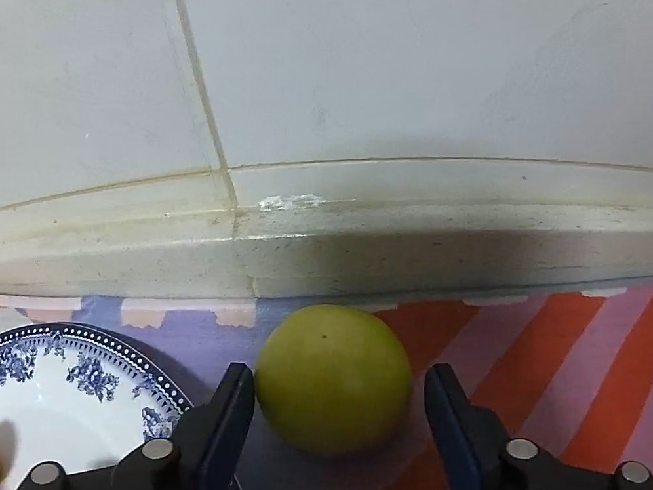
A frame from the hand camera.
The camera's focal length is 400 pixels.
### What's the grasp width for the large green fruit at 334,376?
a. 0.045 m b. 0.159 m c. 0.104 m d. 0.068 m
a

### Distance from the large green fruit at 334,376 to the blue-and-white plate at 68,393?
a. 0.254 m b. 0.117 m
b

